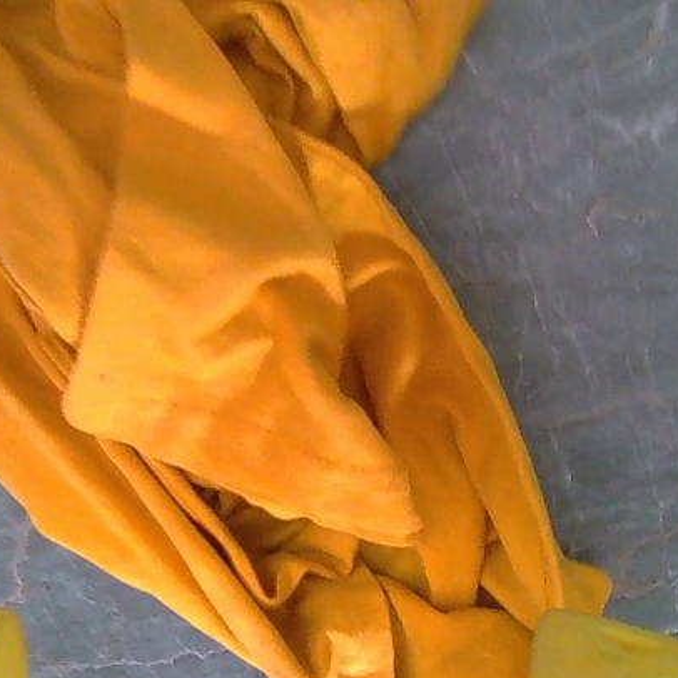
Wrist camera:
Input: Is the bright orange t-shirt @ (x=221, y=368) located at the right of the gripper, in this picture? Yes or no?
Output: no
